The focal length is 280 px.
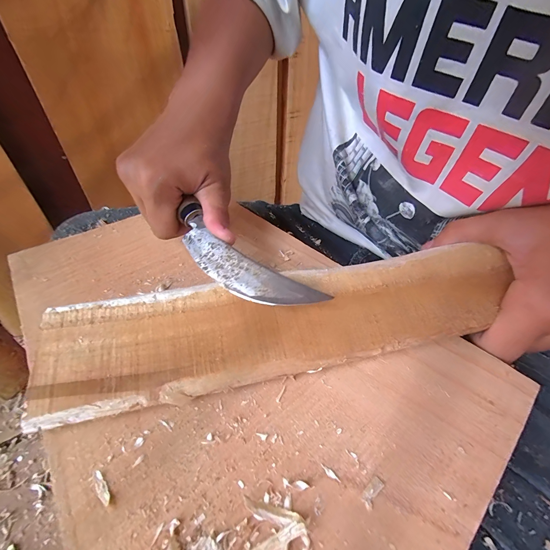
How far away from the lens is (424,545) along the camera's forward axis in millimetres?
103

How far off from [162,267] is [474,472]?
224 mm

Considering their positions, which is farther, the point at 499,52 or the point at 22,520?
the point at 22,520

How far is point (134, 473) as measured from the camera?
0.391ft

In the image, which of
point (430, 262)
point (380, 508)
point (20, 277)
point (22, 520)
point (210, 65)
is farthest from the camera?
point (22, 520)

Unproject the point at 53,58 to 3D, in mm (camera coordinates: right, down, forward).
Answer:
(-230, -225, 292)

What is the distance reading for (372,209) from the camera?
10.48 inches

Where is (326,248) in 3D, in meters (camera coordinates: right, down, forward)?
(0.057, -0.029, 0.313)

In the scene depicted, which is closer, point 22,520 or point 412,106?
point 412,106

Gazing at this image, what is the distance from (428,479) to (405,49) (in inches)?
9.61

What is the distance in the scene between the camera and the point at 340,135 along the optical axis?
278mm

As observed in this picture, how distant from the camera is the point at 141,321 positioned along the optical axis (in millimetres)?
148

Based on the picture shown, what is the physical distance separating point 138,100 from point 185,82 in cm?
15.7

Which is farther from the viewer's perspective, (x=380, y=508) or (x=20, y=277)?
(x=20, y=277)

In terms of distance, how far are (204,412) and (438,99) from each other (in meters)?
0.240

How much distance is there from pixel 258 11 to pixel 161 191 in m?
0.202

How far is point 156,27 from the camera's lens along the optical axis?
0.321 m

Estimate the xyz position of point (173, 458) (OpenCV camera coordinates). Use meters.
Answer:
(-0.045, 0.081, 0.124)

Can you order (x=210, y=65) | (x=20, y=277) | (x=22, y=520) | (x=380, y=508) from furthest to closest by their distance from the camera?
1. (x=22, y=520)
2. (x=210, y=65)
3. (x=20, y=277)
4. (x=380, y=508)

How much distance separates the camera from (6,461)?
314 millimetres

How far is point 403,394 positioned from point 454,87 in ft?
0.625

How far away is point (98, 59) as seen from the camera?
31.3 cm

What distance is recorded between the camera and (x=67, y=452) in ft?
0.410
